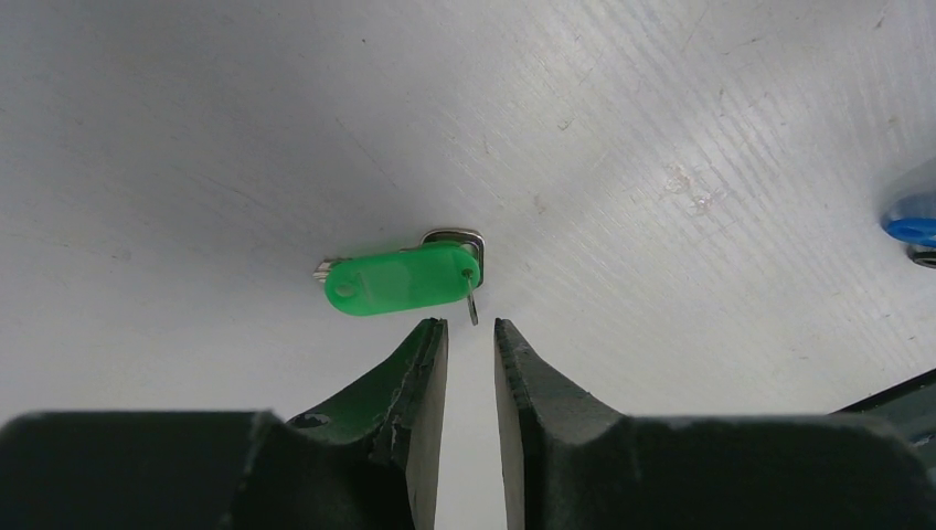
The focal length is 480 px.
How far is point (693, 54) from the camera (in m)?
0.114
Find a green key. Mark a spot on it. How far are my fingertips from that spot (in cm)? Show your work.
Where the fingertips would meet: at (469, 328), depth ≈ 14.9 cm
Green key: at (431, 275), depth ≈ 14.7 cm
Forward = object depth − fingertip depth = 14.7 − 14.9 = -0.2 cm
Right of the fingertips ≈ -1.2 cm
Down from the fingertips ≈ -1.6 cm
Distance = √(forward² + right² + down²) = √((-0.2)² + (-1.2)² + (-1.6)²) = 2.0 cm
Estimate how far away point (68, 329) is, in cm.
15.1
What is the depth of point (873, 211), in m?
0.155
